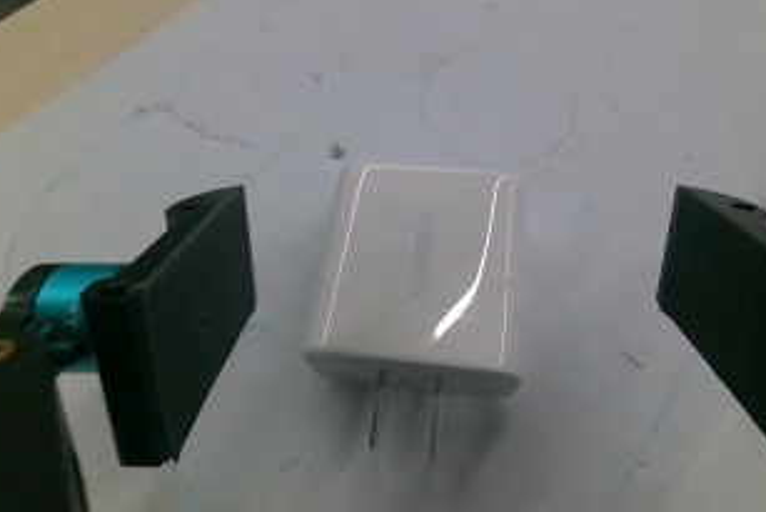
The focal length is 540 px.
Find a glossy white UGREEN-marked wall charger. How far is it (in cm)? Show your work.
Pixel: (415, 325)
Edge pixels: (313, 303), (519, 316)
Size in pixels = sqrt((519 - 313)^2 + (316 - 303)^2) = 206 px
Actual size ≈ 4.6 cm
Distance from the camera = focal length * actual size / size in pixels = 540 * 4.6 / 206 = 12.1 cm
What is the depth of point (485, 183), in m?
0.134
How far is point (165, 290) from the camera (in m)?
0.074
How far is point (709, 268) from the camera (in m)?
0.091
